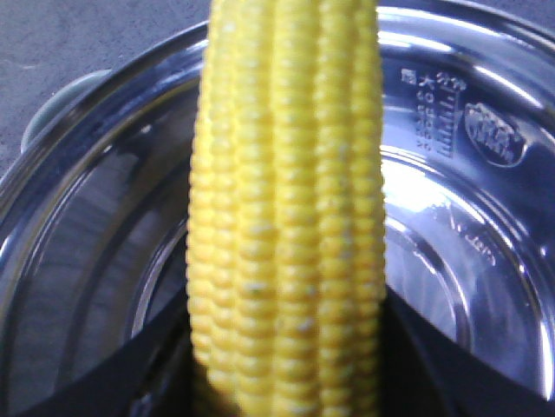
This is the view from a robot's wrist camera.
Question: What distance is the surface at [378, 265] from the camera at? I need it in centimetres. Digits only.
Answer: 9.1

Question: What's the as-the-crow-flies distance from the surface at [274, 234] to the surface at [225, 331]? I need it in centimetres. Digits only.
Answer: 2.1

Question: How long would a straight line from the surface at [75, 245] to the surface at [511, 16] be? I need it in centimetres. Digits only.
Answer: 19.4

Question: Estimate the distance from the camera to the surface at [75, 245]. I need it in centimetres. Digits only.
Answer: 19.1

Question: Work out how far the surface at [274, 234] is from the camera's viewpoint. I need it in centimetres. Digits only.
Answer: 8.1

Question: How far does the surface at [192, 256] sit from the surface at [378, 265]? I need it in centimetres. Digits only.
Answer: 4.0

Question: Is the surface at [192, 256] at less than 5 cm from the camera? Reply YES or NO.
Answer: NO.

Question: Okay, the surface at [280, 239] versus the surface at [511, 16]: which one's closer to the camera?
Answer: surface at [280, 239]

